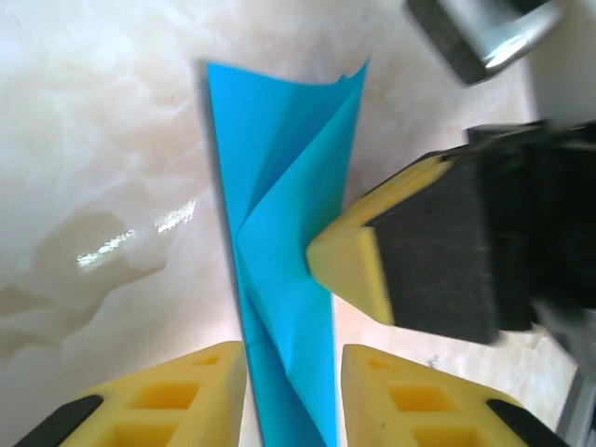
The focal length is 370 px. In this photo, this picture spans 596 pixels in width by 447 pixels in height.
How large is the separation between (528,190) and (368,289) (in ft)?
0.173

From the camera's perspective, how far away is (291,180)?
0.146 metres

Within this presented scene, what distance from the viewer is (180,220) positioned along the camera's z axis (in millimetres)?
121

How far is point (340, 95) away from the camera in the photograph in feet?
0.544

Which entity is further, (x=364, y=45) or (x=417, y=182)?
(x=364, y=45)

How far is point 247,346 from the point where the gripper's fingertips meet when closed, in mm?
42

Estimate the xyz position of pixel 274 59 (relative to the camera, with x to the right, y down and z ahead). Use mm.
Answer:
(-7, -69, 151)

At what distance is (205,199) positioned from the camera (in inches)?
5.00

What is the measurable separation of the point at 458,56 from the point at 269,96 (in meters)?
0.069

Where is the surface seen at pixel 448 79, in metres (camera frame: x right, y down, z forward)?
(0.100, -0.094, 0.233)

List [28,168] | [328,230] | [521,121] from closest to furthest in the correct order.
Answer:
[28,168] → [328,230] → [521,121]

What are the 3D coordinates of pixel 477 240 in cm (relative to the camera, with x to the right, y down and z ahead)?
(5.1, 0.4, 10.1)

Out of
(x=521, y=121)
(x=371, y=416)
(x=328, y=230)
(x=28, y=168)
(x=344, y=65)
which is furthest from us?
(x=521, y=121)

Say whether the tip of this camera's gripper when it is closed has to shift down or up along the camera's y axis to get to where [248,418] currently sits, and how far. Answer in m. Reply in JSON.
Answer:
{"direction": "down", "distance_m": 0.034}

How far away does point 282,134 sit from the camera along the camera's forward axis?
14.8cm

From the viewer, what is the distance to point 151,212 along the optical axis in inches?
4.55

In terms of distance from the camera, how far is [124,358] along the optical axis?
0.107 m

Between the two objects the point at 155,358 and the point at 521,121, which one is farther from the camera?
the point at 521,121

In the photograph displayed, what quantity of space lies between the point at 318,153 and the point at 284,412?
0.338 ft

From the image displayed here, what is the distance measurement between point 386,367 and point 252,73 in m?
0.116

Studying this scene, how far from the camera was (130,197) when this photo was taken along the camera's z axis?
4.41 inches

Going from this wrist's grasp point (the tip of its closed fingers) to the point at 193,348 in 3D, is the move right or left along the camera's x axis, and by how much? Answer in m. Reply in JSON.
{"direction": "left", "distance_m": 0.033}

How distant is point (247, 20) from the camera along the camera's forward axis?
0.145 m

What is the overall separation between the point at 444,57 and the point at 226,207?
0.091m

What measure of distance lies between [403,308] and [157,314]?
0.076m

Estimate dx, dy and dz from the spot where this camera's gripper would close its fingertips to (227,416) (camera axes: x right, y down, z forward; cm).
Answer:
(-1.4, 0.3, -2.2)

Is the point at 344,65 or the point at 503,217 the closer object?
the point at 503,217
